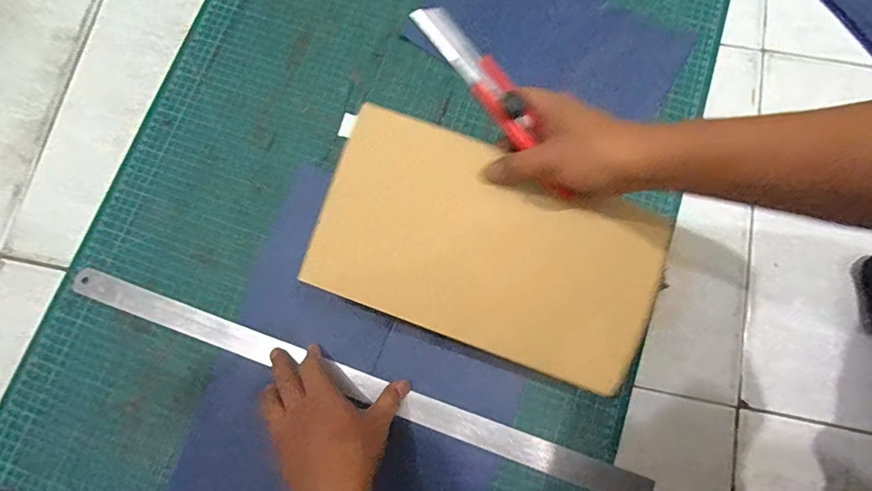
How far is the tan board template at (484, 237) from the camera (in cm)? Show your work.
Edge pixels: (329, 188), (652, 310)
Physical span across the line of sight ~ 30.6 cm
Span in the image = sqrt((652 - 329)**2 + (310 - 188)**2) = 345 px
Focal length ~ 460 px
Depth = focal length * physical span / span in the image = 460 * 30.6 / 345 = 40.8 cm
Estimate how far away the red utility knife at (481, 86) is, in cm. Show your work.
Edge pixels: (426, 7), (536, 143)
Physical span across the line of sight ~ 13.9 cm
Span in the image = sqrt((536 - 426)**2 + (143 - 7)**2) = 175 px
Depth = focal length * physical span / span in the image = 460 * 13.9 / 175 = 36.5 cm
